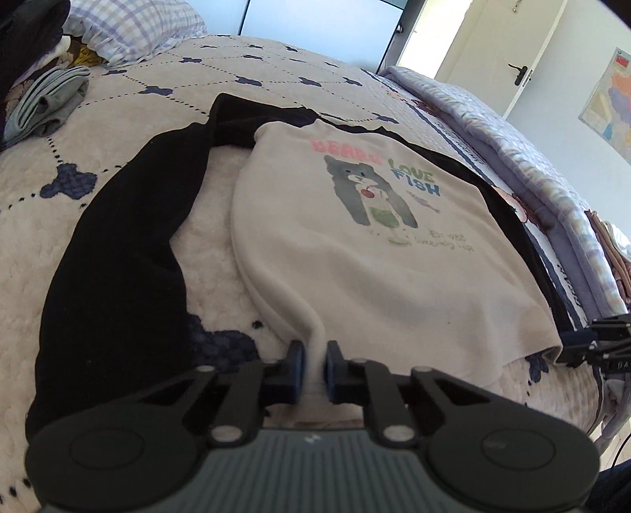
**what is distance of the point at <279, 211> to the camera
Roughly is fine.**
around 22 centimetres

**distance from camera to the point at <148, 229>? Roughly is fine.**
around 17 centimetres

**So how far away from us is the point at <355, 371> in this picture? Roughly is fine.**
around 10 centimetres

